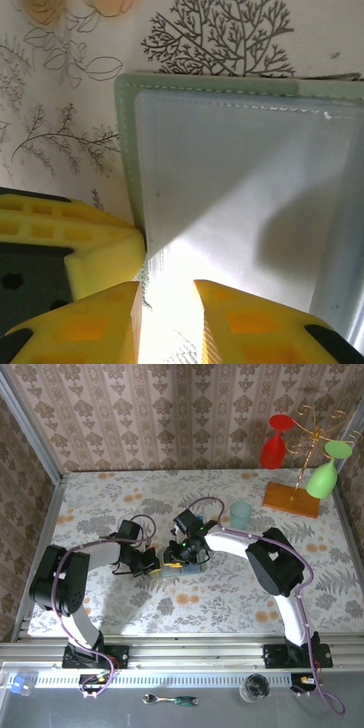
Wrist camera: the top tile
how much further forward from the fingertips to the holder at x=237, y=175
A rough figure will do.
To be level with the holder at x=237, y=175, the gripper must still advance 1 centimeter.
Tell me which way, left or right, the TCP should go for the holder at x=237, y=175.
The lateral correction needed for the holder at x=237, y=175 is to the right.
